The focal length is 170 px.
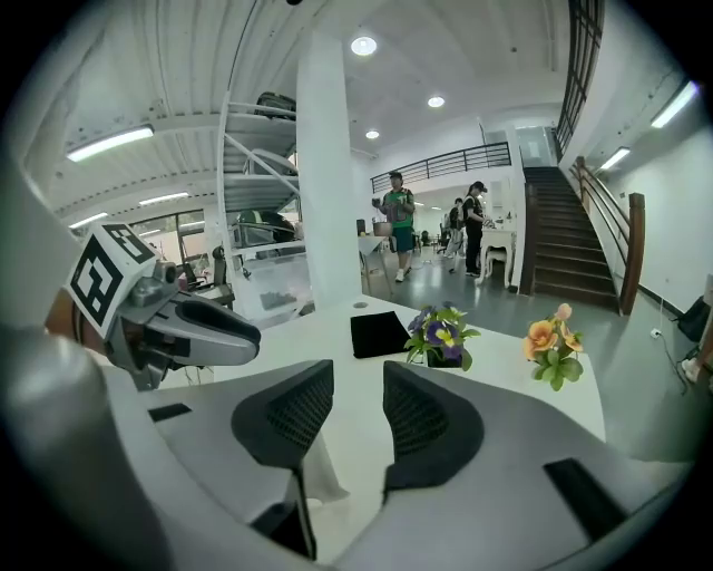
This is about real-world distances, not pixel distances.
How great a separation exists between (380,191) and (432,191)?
2000 millimetres

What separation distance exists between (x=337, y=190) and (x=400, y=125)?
628.5 cm

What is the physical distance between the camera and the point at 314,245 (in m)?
0.901

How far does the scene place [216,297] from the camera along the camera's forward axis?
4.221ft

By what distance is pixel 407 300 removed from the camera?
1920 mm

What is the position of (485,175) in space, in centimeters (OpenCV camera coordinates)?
(370.6, -304.0, 379.2)

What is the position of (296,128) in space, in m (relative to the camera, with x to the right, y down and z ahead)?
(-0.379, -0.927, 0.799)

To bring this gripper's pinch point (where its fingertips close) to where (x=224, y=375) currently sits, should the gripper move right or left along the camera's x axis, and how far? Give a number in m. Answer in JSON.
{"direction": "left", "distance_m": 0.303}

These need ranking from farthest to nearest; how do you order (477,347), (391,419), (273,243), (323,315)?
1. (273,243)
2. (323,315)
3. (477,347)
4. (391,419)

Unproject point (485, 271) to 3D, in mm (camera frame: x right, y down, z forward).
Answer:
(1784, -111, 2055)

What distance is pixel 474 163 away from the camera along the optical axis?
3956mm

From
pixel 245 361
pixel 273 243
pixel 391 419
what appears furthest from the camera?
pixel 273 243

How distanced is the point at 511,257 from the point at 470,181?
157.23 inches

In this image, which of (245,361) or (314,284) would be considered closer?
(245,361)

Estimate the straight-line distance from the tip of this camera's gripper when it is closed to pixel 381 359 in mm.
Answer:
276

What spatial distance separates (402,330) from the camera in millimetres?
434

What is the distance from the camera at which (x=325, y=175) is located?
2.658 ft

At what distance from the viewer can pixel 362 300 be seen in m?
0.695

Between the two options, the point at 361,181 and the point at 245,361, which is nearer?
the point at 245,361

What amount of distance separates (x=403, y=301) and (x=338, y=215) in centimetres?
134.4

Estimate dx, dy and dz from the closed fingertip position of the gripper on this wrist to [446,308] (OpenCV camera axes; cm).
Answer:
(14.1, -0.9, 13.3)

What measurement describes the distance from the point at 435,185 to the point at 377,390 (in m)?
6.543

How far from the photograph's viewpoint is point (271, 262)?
105.9 cm

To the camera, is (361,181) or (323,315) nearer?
(323,315)

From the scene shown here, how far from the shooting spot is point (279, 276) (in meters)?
1.064

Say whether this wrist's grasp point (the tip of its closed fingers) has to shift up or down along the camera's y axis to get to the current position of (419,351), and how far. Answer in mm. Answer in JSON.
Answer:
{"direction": "down", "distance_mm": 59}

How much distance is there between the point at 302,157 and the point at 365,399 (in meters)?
1.110
